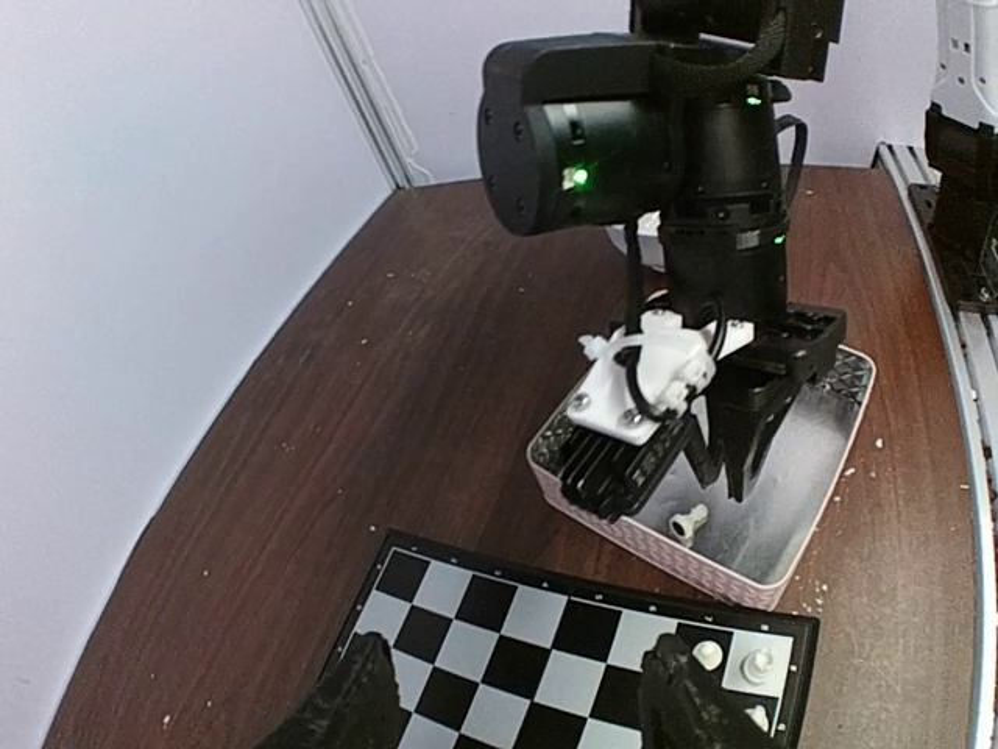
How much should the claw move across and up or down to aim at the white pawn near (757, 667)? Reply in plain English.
Needs 0.123 m right and 0.135 m down to point at the white pawn near (757, 667).
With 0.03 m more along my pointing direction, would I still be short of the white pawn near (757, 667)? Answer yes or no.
Yes.
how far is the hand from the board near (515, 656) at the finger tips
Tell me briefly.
About 0.201 m.
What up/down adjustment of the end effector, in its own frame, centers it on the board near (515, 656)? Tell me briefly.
Move the gripper 0.160 m down.
